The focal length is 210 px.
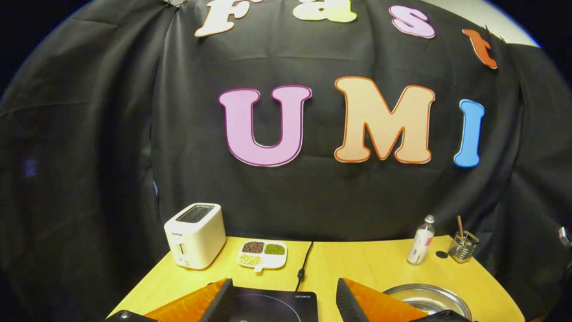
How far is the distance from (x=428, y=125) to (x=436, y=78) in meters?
0.215

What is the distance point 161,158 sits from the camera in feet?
2.265

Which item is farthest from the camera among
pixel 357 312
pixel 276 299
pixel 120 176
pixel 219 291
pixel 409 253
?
pixel 120 176

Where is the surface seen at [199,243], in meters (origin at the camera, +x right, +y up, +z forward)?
(-0.231, -0.237, 0.469)

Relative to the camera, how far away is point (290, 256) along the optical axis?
57.6cm

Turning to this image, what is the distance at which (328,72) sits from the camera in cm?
58.7

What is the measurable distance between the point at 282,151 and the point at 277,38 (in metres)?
0.450

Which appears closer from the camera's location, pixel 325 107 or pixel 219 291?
pixel 219 291

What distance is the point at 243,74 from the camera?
0.622 meters

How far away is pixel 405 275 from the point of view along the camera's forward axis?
437 millimetres

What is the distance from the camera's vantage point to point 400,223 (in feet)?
2.070

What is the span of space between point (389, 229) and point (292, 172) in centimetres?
42.0

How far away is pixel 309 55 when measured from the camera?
1.923 ft

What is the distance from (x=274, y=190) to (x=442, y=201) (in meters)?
0.624

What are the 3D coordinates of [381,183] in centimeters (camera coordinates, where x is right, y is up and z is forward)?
(31.1, -7.4, 61.8)

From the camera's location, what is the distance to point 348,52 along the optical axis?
56.9cm

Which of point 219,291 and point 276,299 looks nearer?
point 219,291
